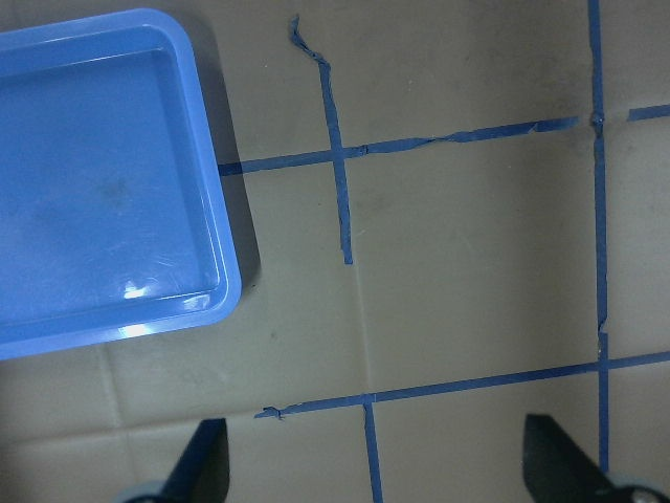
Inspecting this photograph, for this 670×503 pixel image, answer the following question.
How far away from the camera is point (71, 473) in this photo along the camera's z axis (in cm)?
48.2

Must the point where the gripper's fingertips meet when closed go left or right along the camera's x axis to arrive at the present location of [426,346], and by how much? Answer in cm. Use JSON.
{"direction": "right", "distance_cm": 7.2}

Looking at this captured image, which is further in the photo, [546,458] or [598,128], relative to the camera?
[598,128]

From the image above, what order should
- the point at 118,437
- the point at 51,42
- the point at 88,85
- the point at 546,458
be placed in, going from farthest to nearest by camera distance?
the point at 118,437 → the point at 88,85 → the point at 51,42 → the point at 546,458

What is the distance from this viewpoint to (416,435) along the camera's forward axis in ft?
1.598

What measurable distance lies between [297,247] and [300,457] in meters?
0.215

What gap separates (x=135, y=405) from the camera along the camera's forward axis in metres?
0.470

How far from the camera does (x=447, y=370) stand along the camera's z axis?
0.475 meters

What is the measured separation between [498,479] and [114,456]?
391mm

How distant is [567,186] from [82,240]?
1.462 ft

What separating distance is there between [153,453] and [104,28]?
0.390 meters

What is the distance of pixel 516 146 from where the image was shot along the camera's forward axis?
0.435 metres

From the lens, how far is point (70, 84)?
411 mm

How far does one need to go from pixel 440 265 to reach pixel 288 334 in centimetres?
15.8

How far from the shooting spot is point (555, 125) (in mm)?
433

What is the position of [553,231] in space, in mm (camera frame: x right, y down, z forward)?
(198, -16, 452)

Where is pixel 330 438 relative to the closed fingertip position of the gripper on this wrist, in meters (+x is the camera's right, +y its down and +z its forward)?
(-0.022, 0.130, 0.325)

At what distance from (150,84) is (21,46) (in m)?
0.098

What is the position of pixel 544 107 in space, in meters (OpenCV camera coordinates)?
(0.181, -0.125, 0.430)

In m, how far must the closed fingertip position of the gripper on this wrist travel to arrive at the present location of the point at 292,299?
0.301

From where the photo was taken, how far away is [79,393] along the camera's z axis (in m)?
0.466

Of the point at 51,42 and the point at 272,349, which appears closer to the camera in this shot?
the point at 51,42

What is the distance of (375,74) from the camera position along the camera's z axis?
1.376 ft

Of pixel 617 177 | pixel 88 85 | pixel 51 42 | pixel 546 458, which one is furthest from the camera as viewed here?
pixel 617 177

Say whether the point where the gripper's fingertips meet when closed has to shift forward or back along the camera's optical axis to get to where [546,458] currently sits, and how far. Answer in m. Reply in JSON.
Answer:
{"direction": "back", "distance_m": 0.031}

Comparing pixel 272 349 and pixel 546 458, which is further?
pixel 272 349

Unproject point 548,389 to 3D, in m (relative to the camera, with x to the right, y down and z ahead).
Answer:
(0.206, 0.141, 0.483)
